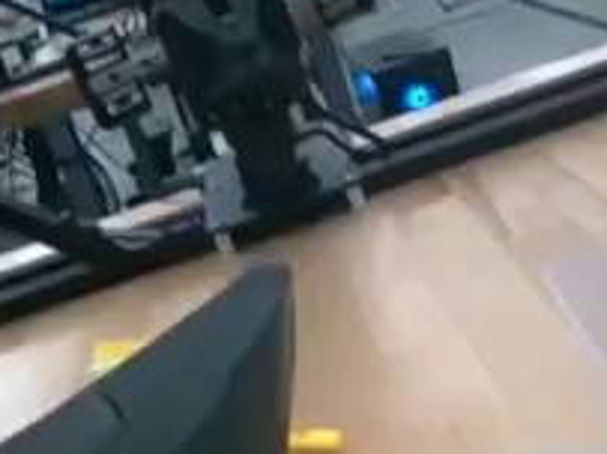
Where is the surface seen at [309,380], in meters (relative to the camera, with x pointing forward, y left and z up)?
(0.541, -0.005, -0.084)

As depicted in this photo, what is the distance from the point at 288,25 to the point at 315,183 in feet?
0.677

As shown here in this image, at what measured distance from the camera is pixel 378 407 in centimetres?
49.3

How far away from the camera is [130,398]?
0.246 ft

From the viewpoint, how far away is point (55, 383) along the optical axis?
0.648 m

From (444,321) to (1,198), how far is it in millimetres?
403

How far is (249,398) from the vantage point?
8.3 cm

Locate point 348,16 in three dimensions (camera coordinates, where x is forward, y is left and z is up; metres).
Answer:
(0.628, -0.030, 0.138)

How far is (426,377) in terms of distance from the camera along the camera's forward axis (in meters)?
0.502

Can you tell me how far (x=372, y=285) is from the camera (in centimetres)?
62.9

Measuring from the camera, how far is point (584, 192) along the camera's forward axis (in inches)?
26.00

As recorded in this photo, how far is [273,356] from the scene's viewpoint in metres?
0.090

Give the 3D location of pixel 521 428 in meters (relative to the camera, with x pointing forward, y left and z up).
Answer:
(0.439, -0.099, -0.091)

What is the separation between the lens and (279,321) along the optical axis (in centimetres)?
9.4

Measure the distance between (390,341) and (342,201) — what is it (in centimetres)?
24.1
